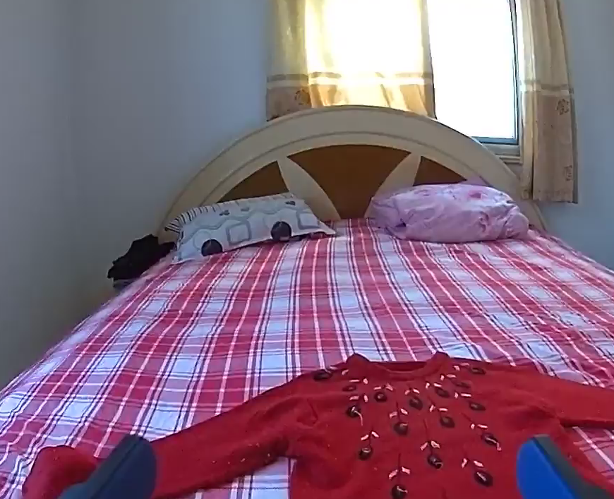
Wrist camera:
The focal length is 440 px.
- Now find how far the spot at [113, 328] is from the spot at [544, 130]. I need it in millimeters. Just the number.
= 2015
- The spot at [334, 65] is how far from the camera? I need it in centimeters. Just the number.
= 195.5
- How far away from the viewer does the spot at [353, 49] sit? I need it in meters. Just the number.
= 1.936
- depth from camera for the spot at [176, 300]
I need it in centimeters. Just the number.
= 111.6
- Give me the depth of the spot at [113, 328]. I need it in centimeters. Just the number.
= 94.3
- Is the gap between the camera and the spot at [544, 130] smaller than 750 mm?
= Nope.
